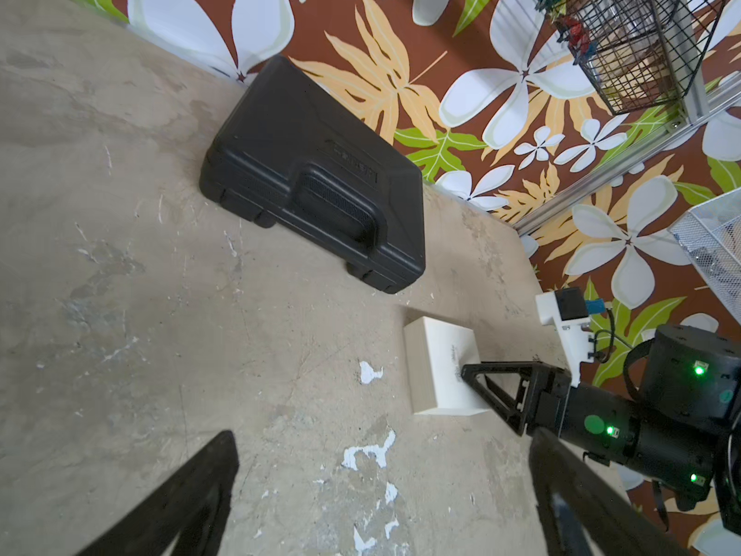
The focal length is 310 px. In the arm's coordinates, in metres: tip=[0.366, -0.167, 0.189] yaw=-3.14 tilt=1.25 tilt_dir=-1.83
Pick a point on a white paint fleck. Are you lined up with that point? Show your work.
White paint fleck: at (370, 373)
Spot straight below the gripper: (225, 502)
Offset right in the picture ~ 0.105 m
Offset up in the picture ~ 0.106 m
Picture right, in the arm's axes = (cos(yaw), sin(yaw)) = (cos(-3.14), sin(-3.14)) = (-1.000, -0.002)
Picture up, in the arm's axes = (-sin(yaw), cos(yaw)) = (0.002, -1.000)
Move = offset right * picture right + offset up * picture up = 0.105 * (-1.000, -0.002) + 0.106 * (0.002, -1.000) = (-0.105, -0.106) m
Goal = tip + move = (0.366, -0.167) + (-0.105, -0.106) = (0.261, -0.273) m
Distance to move = sqrt((-0.105)**2 + (-0.106)**2) = 0.149 m
Lined up (within 0.02 m)? 0.149 >= 0.02, so no
